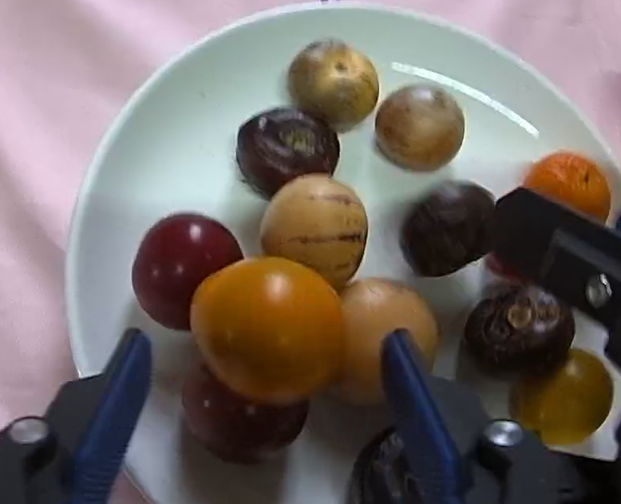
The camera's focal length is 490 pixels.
distance camera the point at x=528, y=37
=> 10.8 inches
distance camera the point at x=168, y=120
=> 7.4 inches
distance camera the point at x=0, y=37
=> 8.0 inches
distance camera the point at x=194, y=440
=> 6.2 inches
